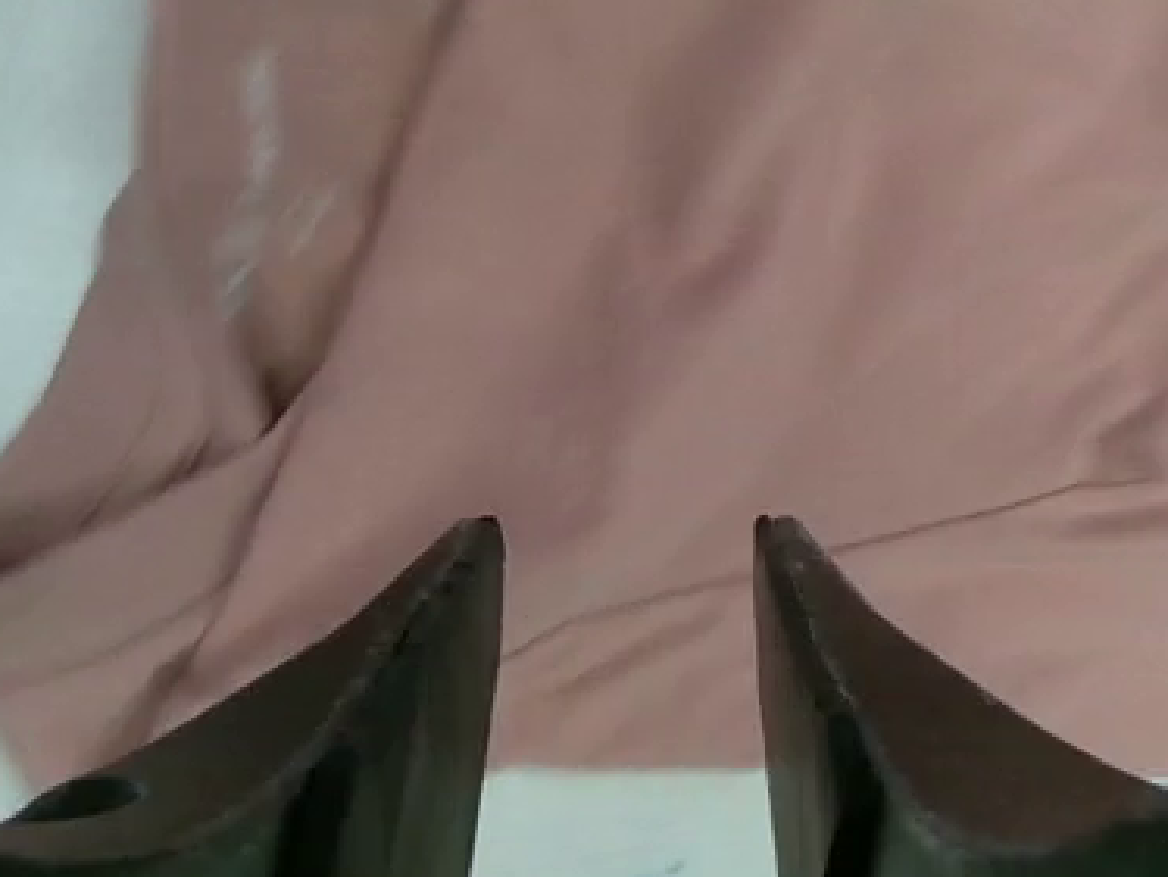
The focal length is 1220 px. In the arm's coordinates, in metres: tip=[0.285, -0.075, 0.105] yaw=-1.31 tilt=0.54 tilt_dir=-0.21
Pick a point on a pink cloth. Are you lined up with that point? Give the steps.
Pink cloth: at (985, 70)
Spot straight below the gripper: (521, 290)
Gap right in the picture ≈ 0.094 m
Gap up in the picture ≈ 0.038 m
Picture right, in the arm's axes = (cos(yaw), sin(yaw)) = (cos(-1.31), sin(-1.31)) = (0.258, -0.966)
Picture up, in the arm's axes = (-sin(yaw), cos(yaw)) = (0.966, 0.258)
Move = gap right × picture right + gap up × picture up = 0.094 × (0.258, -0.966) + 0.038 × (0.966, 0.258) = (0.061, -0.081) m
Target = tip + move = (0.285, -0.075) + (0.061, -0.081) = (0.346, -0.156) m
Distance to move = √(0.061² + (-0.081)²) = 0.101 m
Lined up (within 0.02 m)? 0.101 ≥ 0.02, so no
